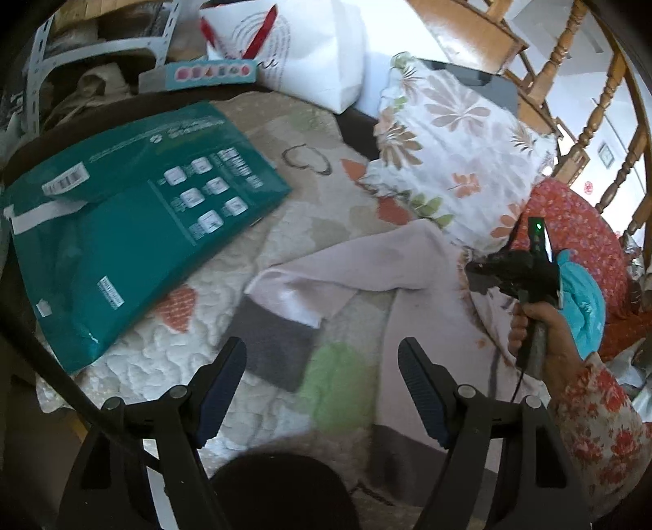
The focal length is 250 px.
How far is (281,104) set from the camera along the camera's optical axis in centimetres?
48.6

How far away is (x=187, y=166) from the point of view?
0.746 ft

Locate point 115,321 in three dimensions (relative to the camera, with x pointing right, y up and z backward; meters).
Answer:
(-0.163, -0.038, -0.144)

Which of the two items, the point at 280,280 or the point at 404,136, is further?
the point at 404,136

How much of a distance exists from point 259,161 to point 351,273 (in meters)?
0.20

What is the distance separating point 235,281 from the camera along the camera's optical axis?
24.5 centimetres

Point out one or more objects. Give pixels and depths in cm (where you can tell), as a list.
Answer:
- pale pink cardigan (428, 294): 38.4 cm
- white bag (310, 45)
- quilted bed cover (171, 359): 17.7 cm
- floral pillow (457, 143): 44.7 cm
- grey cuff (271, 341): 22.6 cm
- red floral cushion (571, 228)

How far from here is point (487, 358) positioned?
333 millimetres

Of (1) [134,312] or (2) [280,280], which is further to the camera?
(2) [280,280]

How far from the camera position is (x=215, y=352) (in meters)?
0.20

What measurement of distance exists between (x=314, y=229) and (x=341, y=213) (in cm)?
7.3

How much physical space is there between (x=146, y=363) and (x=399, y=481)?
27.1 cm

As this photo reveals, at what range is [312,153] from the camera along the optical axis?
0.48 m

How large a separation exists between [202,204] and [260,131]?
301 millimetres

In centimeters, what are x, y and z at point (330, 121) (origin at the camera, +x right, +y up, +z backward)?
(2.0, 41.4, -59.4)

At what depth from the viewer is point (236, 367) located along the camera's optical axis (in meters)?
0.10

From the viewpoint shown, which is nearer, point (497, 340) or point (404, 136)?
point (497, 340)

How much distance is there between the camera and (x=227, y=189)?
0.836 feet
